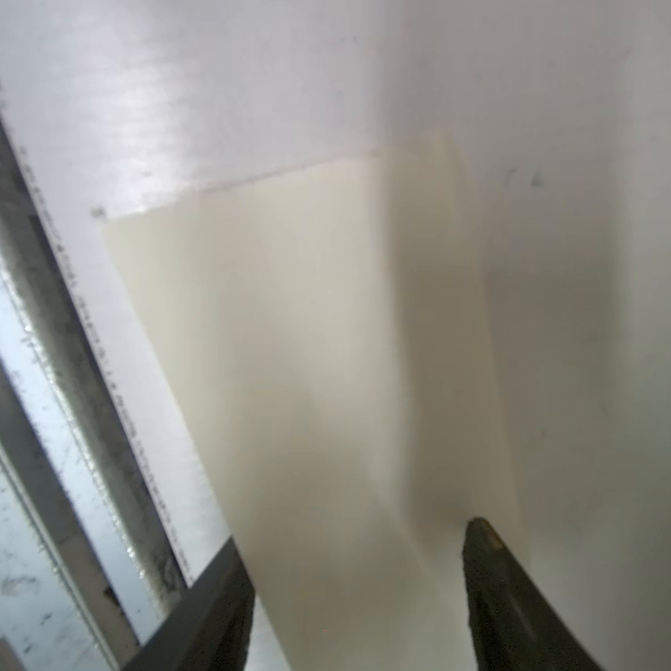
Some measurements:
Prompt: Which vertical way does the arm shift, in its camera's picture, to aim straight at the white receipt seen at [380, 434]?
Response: up

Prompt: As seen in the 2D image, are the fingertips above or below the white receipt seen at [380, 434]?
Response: below

